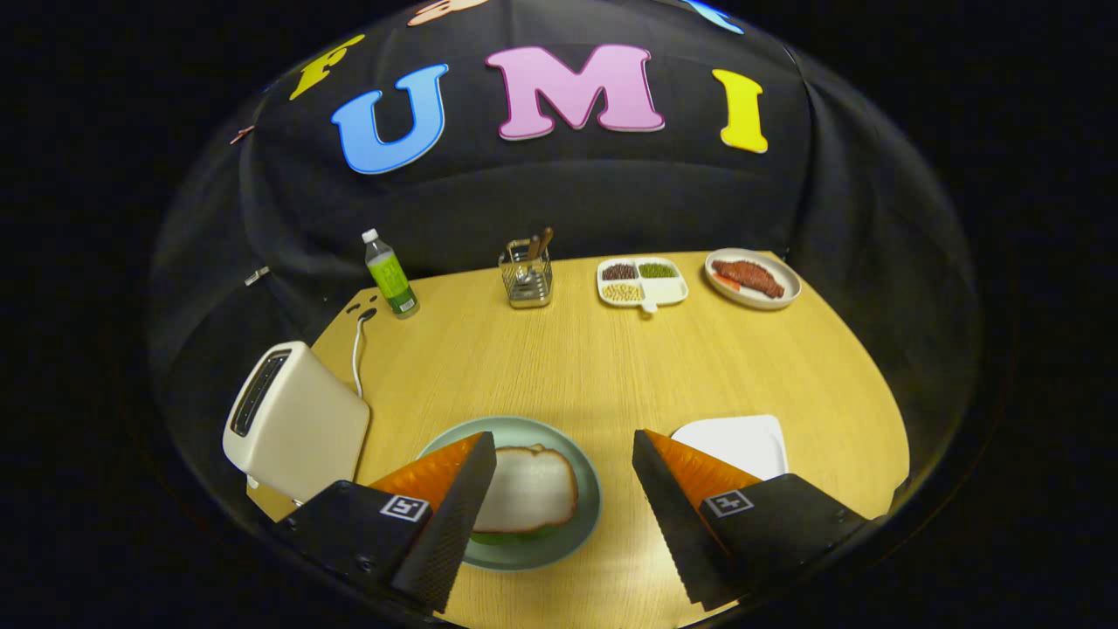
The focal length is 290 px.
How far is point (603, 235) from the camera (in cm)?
65.4
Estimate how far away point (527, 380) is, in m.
0.369
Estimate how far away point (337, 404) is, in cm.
25.3
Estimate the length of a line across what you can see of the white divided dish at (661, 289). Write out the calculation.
Actual size ~ 16.6 cm
Edges: (596, 284), (686, 284)
Apparent size = 686 - 596 = 90 px
